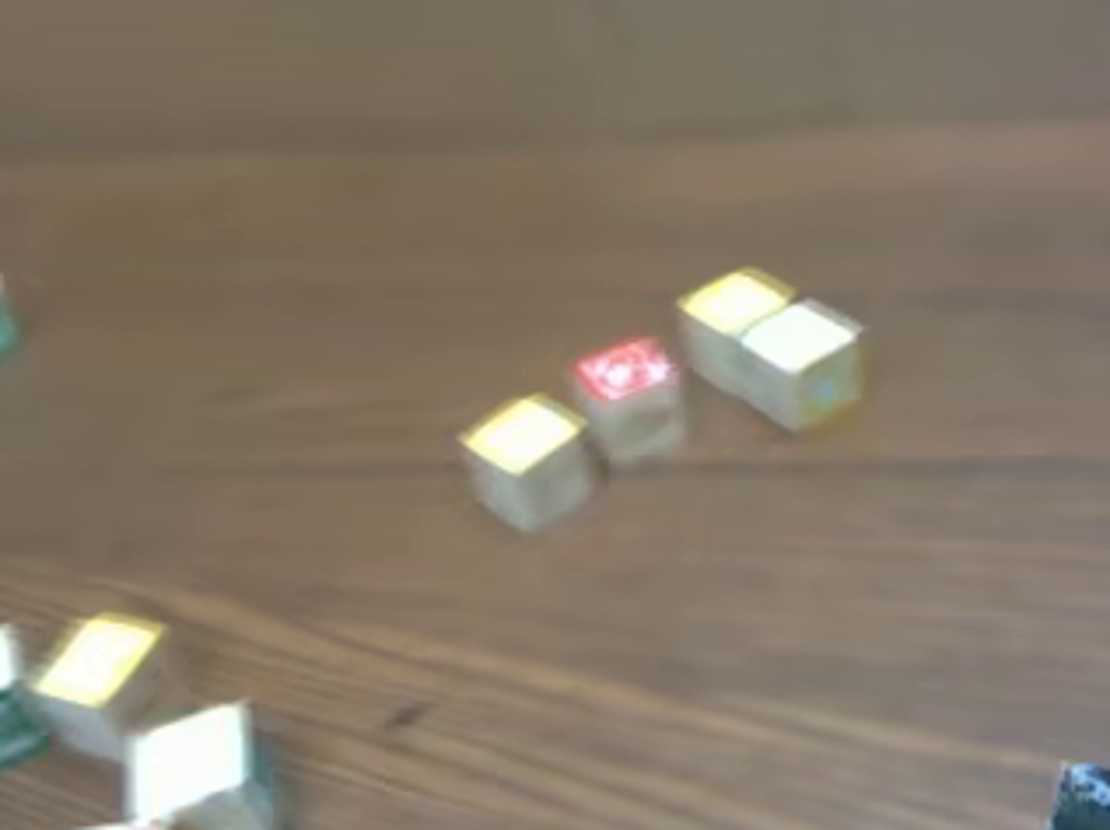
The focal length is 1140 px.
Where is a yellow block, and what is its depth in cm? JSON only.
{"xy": [103, 653], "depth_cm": 35.5}
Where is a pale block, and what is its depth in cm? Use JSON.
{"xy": [197, 782], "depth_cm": 30.4}
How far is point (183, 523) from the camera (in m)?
0.450
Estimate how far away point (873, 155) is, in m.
0.555
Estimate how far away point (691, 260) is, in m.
0.517
